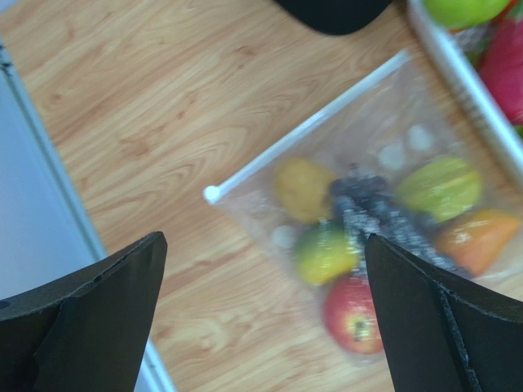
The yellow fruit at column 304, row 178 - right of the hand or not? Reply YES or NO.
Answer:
YES
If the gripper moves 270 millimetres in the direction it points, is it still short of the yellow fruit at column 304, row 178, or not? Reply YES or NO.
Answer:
NO
